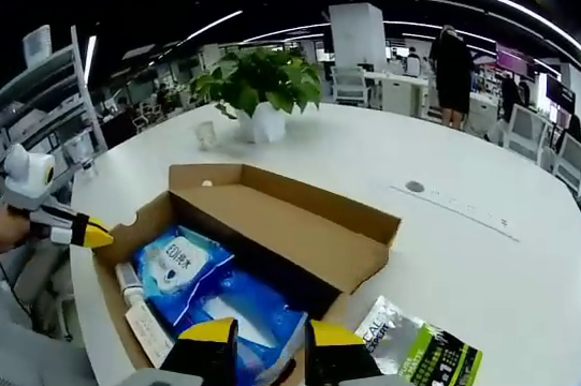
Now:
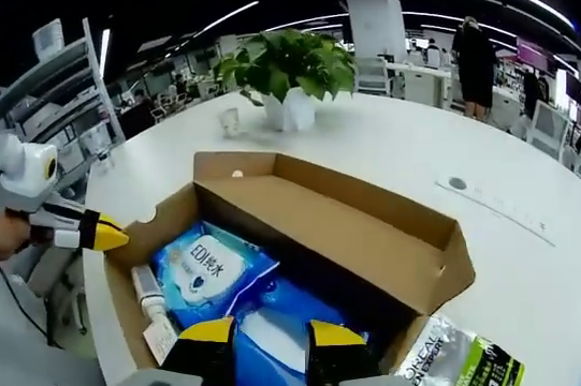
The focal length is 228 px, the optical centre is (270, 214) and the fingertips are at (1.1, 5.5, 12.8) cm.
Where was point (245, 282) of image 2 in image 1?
[206, 271]
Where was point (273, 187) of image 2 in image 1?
[237, 194]
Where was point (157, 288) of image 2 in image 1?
[137, 281]
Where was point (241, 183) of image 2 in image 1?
[209, 192]
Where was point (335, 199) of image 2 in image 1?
[292, 204]
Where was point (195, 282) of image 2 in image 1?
[169, 274]
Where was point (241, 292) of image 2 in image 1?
[202, 278]
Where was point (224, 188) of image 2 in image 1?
[195, 196]
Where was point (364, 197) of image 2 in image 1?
[317, 202]
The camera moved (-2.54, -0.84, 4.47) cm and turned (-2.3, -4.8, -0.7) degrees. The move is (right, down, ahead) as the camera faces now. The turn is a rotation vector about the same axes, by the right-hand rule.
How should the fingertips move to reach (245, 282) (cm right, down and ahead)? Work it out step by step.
Match in image 1: (206, 271)
Lens distortion: small
Corrected for the turn = (206, 271) rotated by (2.3, 4.8, 0.7) degrees = (226, 260)
Shift in y = 260 - 282 = -22 px
Pixels from centre = 260 - 214 = 46 px
Depth = (focal length * move down - pixels from centre * move ahead) / shift = (228 * (-0.84) - 46 * 4.47) / (-22) = (-191.52 - 205.62) / (-22) = -397.14 / (-22) = 18.1 cm
Right of the camera ≈ -2.0 cm
Down from the camera ≈ 5.6 cm
From the fingertips = (right, down, depth) - fingertips = (-2.0, 5.6, 18.1) - (1.1, 5.5, 12.8) = (-3.1, 0.1, 5.3) cm
Would closing now pinch that exact spot? no
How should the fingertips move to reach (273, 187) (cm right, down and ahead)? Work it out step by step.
Match in image 1: (237, 194)
Lens distortion: small
Corrected for the turn = (237, 194) rotated by (2.3, 4.8, 0.7) degrees = (257, 185)
Shift in x = 257 - 273 = -16 px
Pixels from centre = 257 - 270 = -13 px
Depth = (focal length * move right - pixels from centre * move ahead) / shift = (228 * (-2.54) - (-13) * 4.47) / (-16) = (-579.12 - (-58.11)) / (-16) = -521.01 / (-16) = 32.6 cm
Right of the camera = (x - centre x) * depth / focal length = (273 - 270) * 32.6 / 228 = 0.4 cm
Down from the camera = (y - centre y) * depth / focal length = (187 - 214) * 32.6 / 228 = -3.9 cm
From the fingertips = (right, down, depth) - fingertips = (0.4, -3.9, 32.6) - (1.1, 5.5, 12.8) = (-0.7, -9.4, 19.8) cm
Would closing now pinch that exact spot? no
